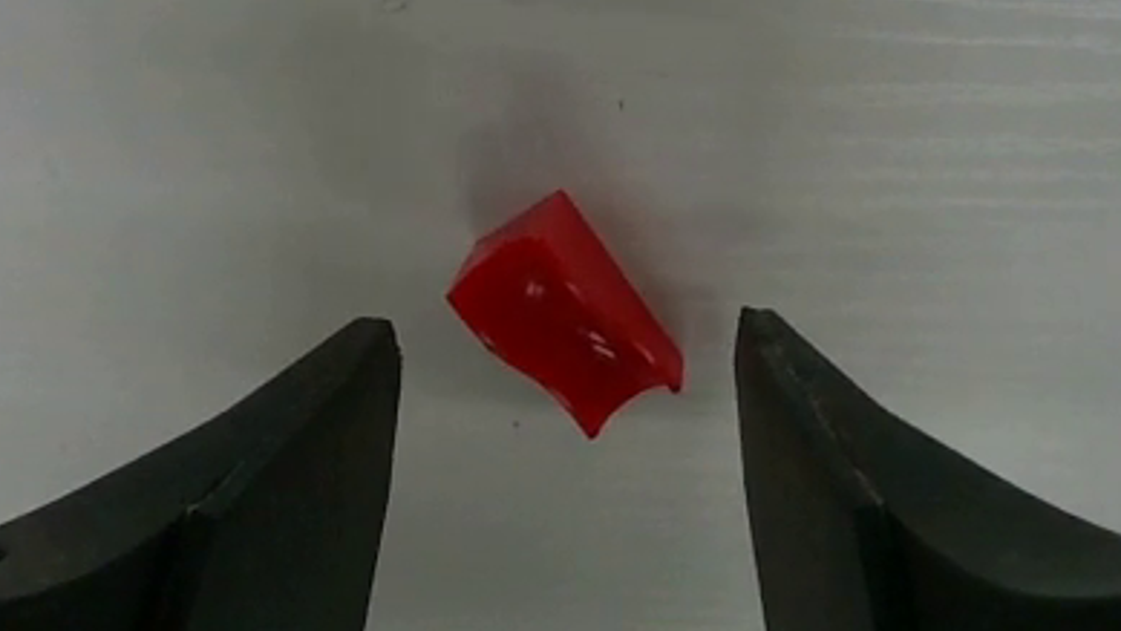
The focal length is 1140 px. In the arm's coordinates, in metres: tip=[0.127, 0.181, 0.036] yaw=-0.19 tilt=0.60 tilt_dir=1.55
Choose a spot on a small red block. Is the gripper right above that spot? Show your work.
Small red block: at (537, 289)
Where the gripper would land: (570, 323)
Offset right in the picture ≈ -0.004 m
Offset up in the picture ≈ 0.004 m
Picture right, in the arm's axes = (cos(yaw), sin(yaw)) = (cos(-0.19), sin(-0.19)) = (0.982, -0.189)
Picture up, in the arm's axes = (-sin(yaw), cos(yaw)) = (0.189, 0.982)
Move = offset right · picture right + offset up · picture up = -0.004 · (0.982, -0.189) + 0.004 · (0.189, 0.982) = (-0.003, 0.005) m
Goal = tip + move = (0.127, 0.181) + (-0.003, 0.005) = (0.124, 0.186) m
Length of the move = √((-0.003)² + 0.005²) = 0.006 m
Lined up (within 0.02 m)? 0.006 < 0.02, so yes
